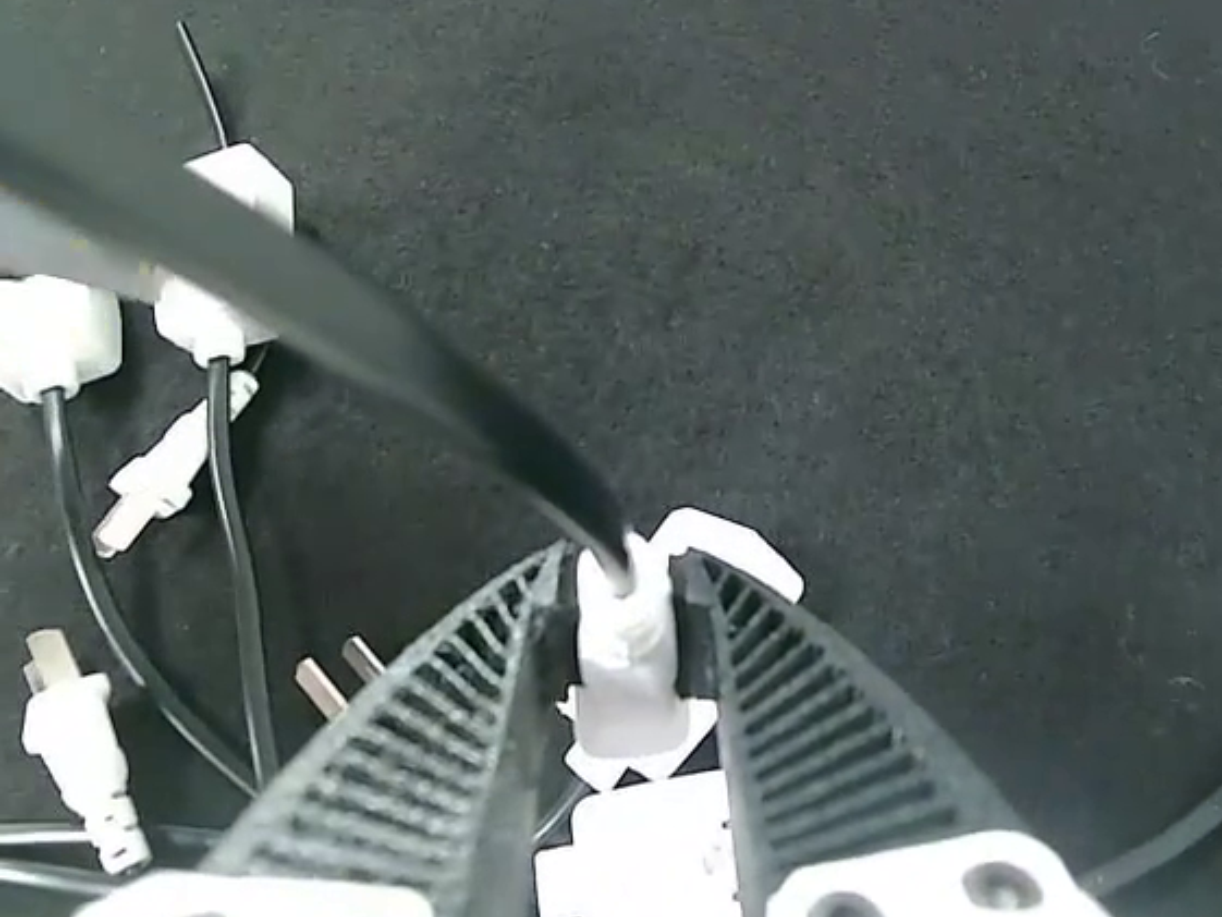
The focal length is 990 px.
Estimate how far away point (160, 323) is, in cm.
24.8
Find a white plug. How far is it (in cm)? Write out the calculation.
Position in the image: (70, 732)
Edges: (45, 629), (103, 868)
Span in the image = sqrt((103 - 45)^2 + (868 - 629)^2) = 246 px
Actual span: about 5.3 cm
Depth = focal length * actual span / span in the image = 990 * 5.3 / 246 = 21.3 cm
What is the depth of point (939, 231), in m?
0.253
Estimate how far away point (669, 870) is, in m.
0.181
